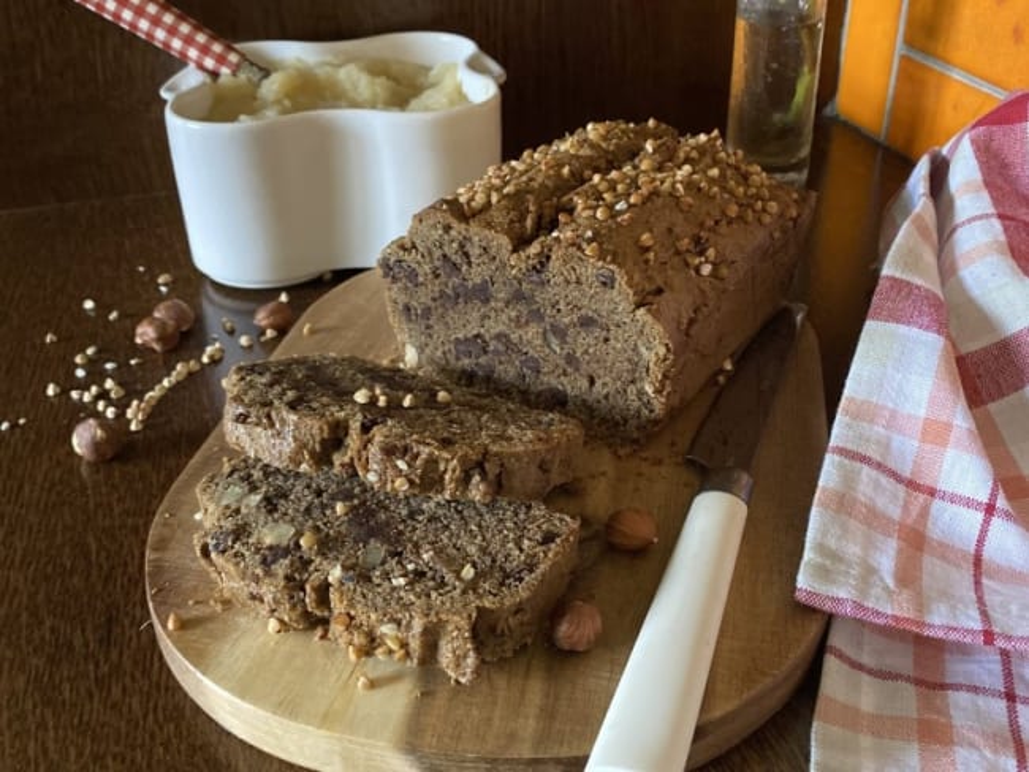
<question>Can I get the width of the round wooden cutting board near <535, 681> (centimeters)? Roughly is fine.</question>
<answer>18 cm.</answer>
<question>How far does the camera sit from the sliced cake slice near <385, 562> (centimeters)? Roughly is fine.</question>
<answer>45 cm.</answer>
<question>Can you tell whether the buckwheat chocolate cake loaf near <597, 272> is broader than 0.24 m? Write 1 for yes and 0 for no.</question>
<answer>0</answer>
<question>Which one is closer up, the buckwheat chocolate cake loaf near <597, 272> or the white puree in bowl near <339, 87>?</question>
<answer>The buckwheat chocolate cake loaf.</answer>
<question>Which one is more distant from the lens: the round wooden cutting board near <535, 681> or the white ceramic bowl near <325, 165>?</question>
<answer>The white ceramic bowl.</answer>
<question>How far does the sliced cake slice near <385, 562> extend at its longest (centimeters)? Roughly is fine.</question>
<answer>10 cm.</answer>
